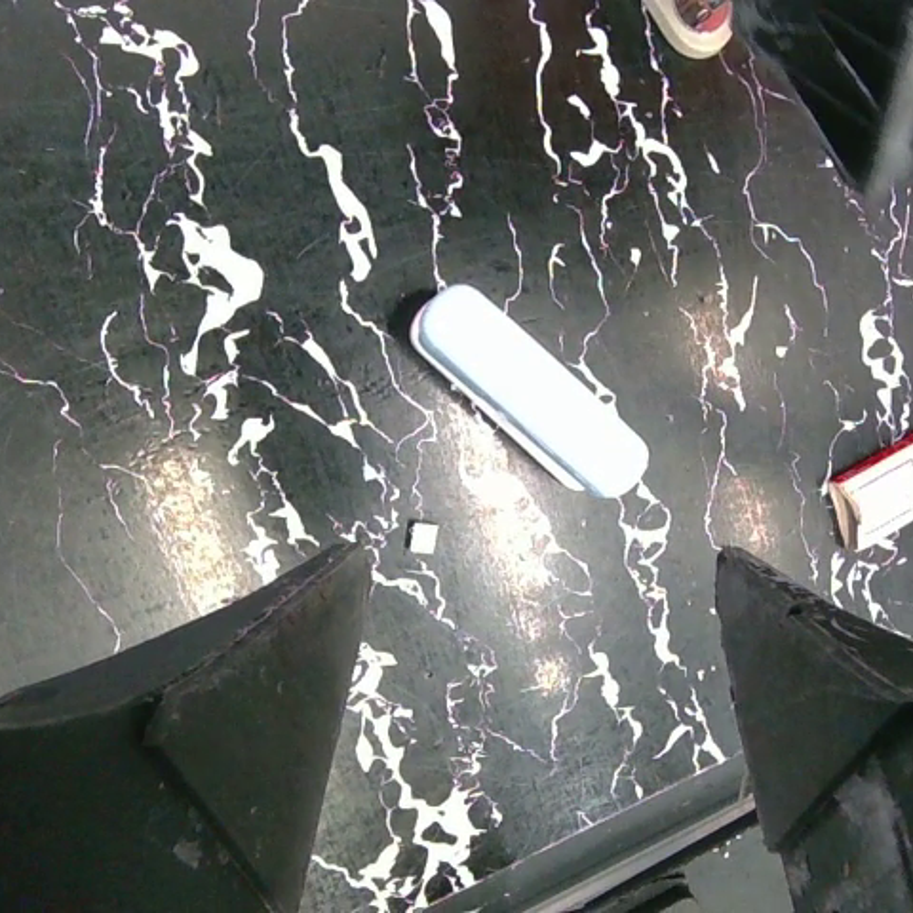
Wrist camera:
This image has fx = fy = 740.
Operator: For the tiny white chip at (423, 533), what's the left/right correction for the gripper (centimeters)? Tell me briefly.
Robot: Estimate: 5.1 cm to the left.
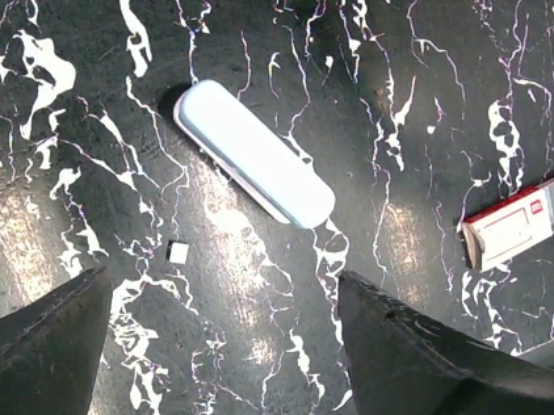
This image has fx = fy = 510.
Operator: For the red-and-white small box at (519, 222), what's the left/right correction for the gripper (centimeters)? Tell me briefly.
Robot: Estimate: 21.7 cm to the right.
